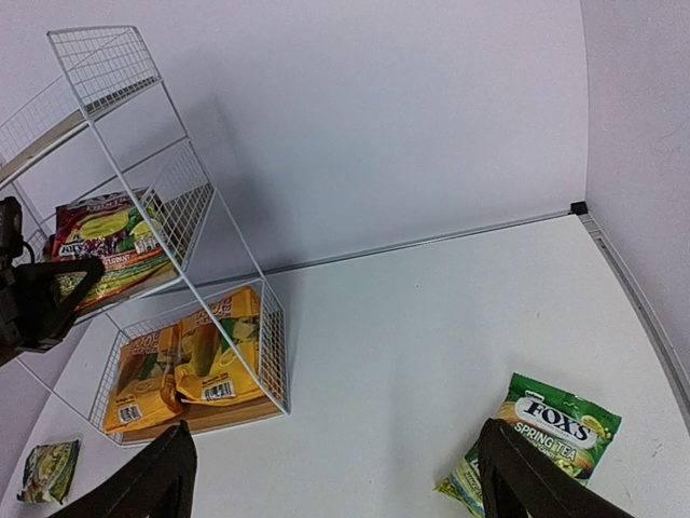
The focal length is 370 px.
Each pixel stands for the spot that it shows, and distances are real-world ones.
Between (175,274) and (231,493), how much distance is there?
282 millimetres

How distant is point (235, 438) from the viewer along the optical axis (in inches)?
17.45

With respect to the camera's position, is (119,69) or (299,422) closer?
(299,422)

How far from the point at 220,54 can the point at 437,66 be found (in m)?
0.323

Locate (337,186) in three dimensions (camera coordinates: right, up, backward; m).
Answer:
(0.001, 0.123, -0.616)

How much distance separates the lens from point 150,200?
34.8 centimetres

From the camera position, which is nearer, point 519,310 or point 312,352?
point 519,310

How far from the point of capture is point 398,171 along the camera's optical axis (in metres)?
0.588

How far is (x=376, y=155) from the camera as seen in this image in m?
0.575

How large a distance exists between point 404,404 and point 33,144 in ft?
1.531

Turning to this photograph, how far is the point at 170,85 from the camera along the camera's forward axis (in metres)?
0.518

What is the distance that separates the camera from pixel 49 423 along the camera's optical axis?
55.9 centimetres

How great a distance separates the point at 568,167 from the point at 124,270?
2.180ft

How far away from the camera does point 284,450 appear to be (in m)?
0.412

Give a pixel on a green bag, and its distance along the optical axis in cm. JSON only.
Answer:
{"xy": [549, 437], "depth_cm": 29.7}

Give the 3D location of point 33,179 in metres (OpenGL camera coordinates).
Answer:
(-0.703, 0.185, -0.646)

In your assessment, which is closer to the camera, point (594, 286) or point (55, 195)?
point (594, 286)

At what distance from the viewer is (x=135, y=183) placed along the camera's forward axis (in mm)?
645
